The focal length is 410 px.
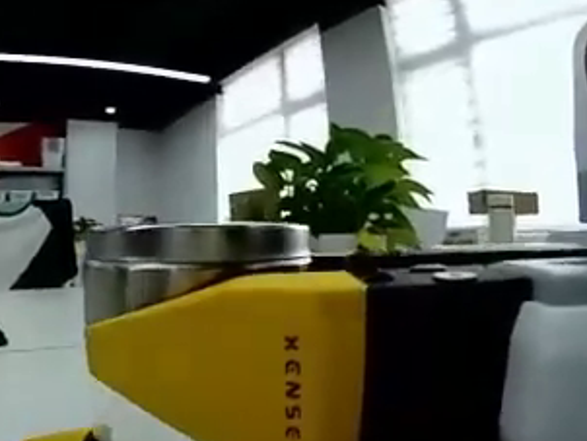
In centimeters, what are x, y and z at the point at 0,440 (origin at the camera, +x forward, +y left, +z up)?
(16.6, 16.4, -12.8)

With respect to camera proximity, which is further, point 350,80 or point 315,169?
point 350,80

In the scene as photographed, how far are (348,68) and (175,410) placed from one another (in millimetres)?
3104

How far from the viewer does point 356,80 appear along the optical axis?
2.844 m

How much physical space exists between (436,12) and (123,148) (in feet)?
13.812

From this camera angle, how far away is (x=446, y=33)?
7.574ft

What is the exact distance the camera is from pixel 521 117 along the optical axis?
1985mm

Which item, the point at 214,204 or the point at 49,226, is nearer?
the point at 49,226

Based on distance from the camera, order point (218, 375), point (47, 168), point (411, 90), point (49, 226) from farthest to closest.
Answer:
point (47, 168) > point (411, 90) > point (49, 226) > point (218, 375)

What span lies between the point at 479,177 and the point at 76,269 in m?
2.111

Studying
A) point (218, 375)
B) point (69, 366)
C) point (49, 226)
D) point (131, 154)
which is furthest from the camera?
point (131, 154)

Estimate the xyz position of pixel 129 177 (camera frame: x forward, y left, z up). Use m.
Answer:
(5.016, 2.122, 0.586)

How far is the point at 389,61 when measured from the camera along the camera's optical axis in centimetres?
261.6

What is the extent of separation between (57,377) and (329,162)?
0.700m

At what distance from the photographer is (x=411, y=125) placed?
8.419 feet

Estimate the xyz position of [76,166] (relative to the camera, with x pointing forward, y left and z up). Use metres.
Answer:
(4.542, 2.656, 0.725)

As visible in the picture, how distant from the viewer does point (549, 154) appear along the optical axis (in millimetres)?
1873

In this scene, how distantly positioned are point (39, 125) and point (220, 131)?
2.434 m

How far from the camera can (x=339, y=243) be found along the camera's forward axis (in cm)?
79.8

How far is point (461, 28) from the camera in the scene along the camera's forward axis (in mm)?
2219

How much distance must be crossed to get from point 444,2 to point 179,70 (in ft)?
8.719

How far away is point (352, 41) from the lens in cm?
285.0

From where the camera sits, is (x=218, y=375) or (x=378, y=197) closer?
(x=218, y=375)
